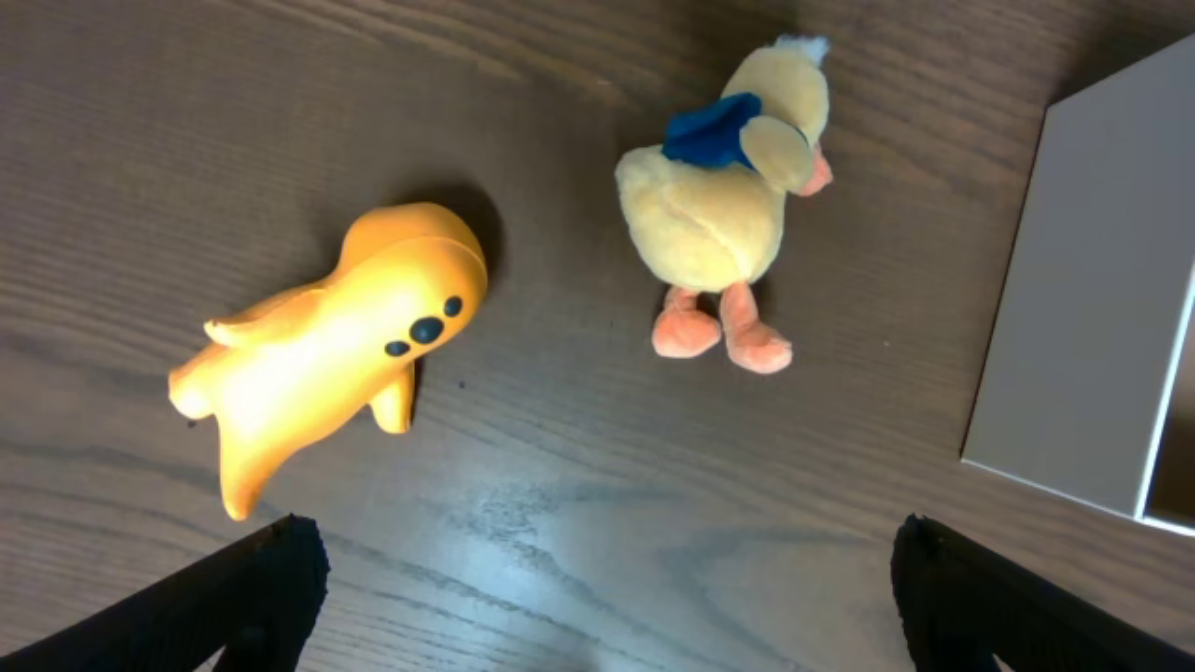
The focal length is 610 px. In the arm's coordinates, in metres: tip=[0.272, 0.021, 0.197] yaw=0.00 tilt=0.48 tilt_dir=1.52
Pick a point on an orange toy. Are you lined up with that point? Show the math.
Orange toy: pixel (309, 357)
Where the gripper would land: (588, 414)
Offset right in the image ~ -0.111 m
Offset up in the image ~ 0.029 m
Image right, in the arm's axes = (cos(yaw), sin(yaw)) = (cos(0.00), sin(0.00)) = (1.000, 0.000)
Image up, in the arm's axes = (-sin(yaw), cos(yaw)) = (0.000, 1.000)
Move = offset right * image right + offset up * image up = -0.111 * (1.000, 0.000) + 0.029 * (0.000, 1.000) = (-0.111, 0.029) m
Goal = tip + move = (0.272, 0.021) + (-0.111, 0.029) = (0.161, 0.050) m
Distance to move = sqrt((-0.111)**2 + 0.029**2) = 0.115 m
Lined up (within 0.02 m)? 0.115 >= 0.02, so no
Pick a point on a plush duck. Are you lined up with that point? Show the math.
Plush duck: pixel (706, 183)
Where the gripper would land: (588, 414)
Offset right in the image ~ 0.046 m
Offset up in the image ~ 0.099 m
Image right, in the arm's axes = (cos(yaw), sin(yaw)) = (cos(0.00), sin(0.00)) = (1.000, 0.000)
Image up, in the arm's axes = (-sin(yaw), cos(yaw)) = (0.000, 1.000)
Move = offset right * image right + offset up * image up = 0.046 * (1.000, 0.000) + 0.099 * (0.000, 1.000) = (0.046, 0.099) m
Goal = tip + move = (0.272, 0.021) + (0.046, 0.099) = (0.318, 0.120) m
Distance to move = sqrt(0.046**2 + 0.099**2) = 0.109 m
Lined up (within 0.02 m)? 0.109 >= 0.02, so no
